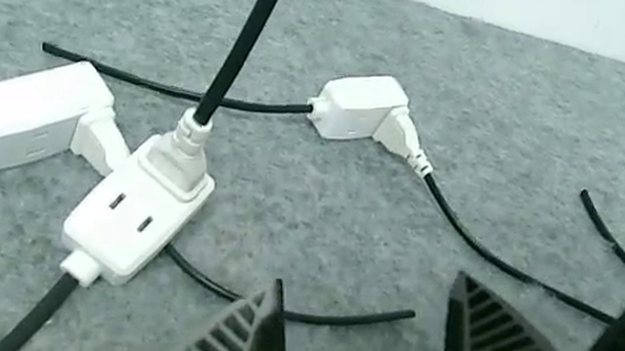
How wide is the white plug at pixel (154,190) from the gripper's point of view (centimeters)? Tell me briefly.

The true width of the white plug at pixel (154,190) is 3.0 cm.

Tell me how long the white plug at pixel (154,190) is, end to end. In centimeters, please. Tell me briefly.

The longest side of the white plug at pixel (154,190) is approximately 6.3 cm.

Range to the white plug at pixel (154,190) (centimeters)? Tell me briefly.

The depth of the white plug at pixel (154,190) is 20.8 cm.

